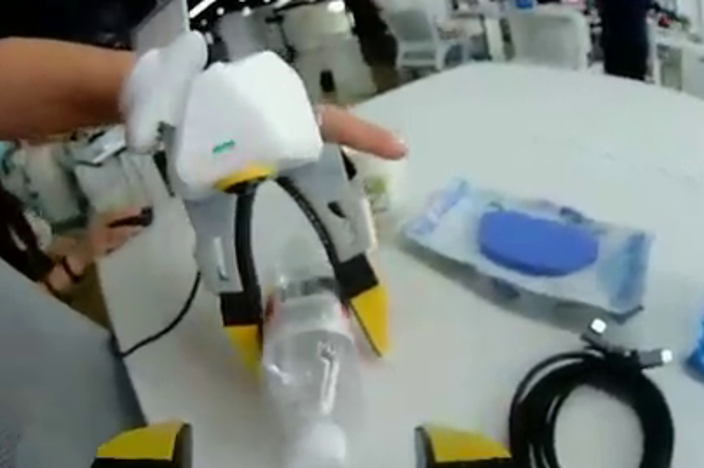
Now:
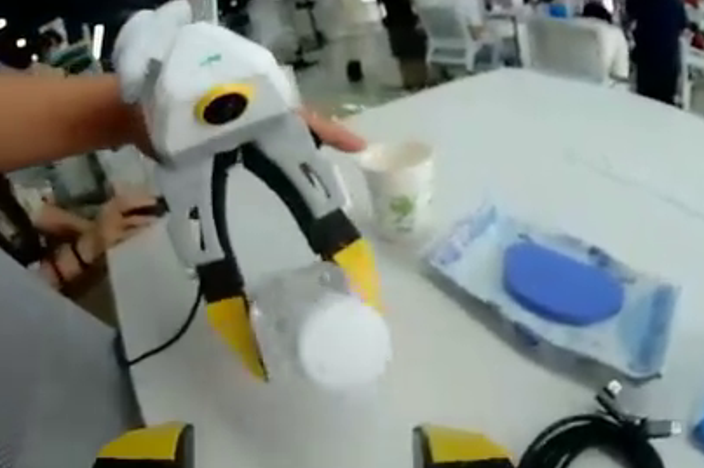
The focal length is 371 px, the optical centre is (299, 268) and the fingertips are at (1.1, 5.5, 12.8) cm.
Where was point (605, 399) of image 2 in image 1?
[590, 336]
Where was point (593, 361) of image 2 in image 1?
[573, 303]
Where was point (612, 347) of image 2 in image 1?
[592, 289]
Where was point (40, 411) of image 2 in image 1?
[40, 409]
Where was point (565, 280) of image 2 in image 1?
[539, 238]
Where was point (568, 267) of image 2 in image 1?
[542, 226]
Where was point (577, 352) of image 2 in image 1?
[557, 297]
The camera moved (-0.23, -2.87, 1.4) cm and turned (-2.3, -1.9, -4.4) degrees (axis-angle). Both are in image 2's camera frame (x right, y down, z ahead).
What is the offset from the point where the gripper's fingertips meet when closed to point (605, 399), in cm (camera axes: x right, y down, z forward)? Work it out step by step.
Match in image 1: (590, 336)
Lens distortion: too large to triangulate
Depth ≈ 15.5 cm
Right of the camera ≈ 18.4 cm
Down from the camera ≈ 7.9 cm
From the fingertips = (right, down, depth) - fingertips = (18.4, 7.9, 15.5) - (1.1, 5.5, 12.8) = (17.3, 2.4, 2.7) cm
If I closed now, would that point be between the fingertips? no
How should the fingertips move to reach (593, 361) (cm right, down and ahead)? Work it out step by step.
Match in image 1: (573, 303)
Lens distortion: too large to triangulate
Depth ≈ 17.3 cm
Right of the camera ≈ 18.5 cm
Down from the camera ≈ 5.8 cm
From the fingertips = (right, down, depth) - fingertips = (18.5, 5.8, 17.3) - (1.1, 5.5, 12.8) = (17.4, 0.3, 4.5) cm
If I closed now, would that point be between the fingertips? no
